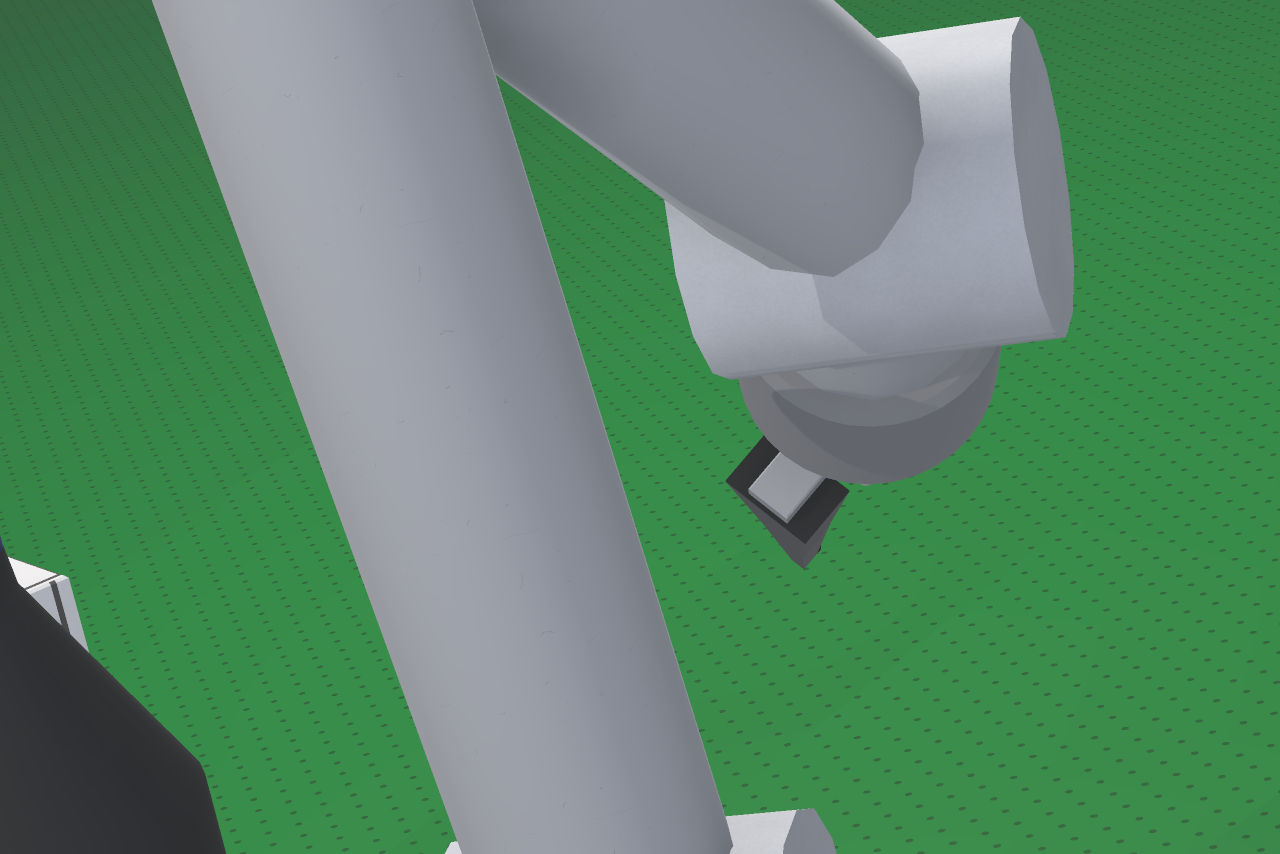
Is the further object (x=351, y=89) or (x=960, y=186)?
(x=960, y=186)

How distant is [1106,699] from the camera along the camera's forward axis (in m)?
1.317

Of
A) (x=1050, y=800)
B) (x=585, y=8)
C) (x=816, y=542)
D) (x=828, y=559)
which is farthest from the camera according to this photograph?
(x=828, y=559)

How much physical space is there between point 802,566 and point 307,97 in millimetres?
469

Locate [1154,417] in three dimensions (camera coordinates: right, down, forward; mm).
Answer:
(223, -4, 1586)

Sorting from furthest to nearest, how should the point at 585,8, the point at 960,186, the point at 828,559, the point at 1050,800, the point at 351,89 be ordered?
the point at 828,559
the point at 1050,800
the point at 960,186
the point at 585,8
the point at 351,89

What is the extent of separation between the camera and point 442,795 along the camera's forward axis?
0.811m

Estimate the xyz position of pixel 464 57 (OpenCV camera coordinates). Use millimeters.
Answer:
(-34, -72, 712)

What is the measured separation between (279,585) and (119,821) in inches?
33.10

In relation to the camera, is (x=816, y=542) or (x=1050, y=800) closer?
(x=816, y=542)

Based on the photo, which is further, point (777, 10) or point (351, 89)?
point (777, 10)

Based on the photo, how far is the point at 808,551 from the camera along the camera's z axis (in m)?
1.102

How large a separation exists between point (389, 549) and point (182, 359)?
48.88 inches

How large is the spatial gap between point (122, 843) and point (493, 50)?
18.4 cm

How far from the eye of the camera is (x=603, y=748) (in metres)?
0.786

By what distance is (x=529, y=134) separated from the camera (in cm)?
231.0

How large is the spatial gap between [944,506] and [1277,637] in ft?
0.747

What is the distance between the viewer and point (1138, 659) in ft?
4.412

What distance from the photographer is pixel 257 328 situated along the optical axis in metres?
2.013

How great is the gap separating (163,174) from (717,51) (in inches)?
65.54

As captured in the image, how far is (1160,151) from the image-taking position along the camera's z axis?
1978 mm

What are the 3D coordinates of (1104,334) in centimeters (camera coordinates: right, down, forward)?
(21.6, -4.3, 170.6)

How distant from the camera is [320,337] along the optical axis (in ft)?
2.398
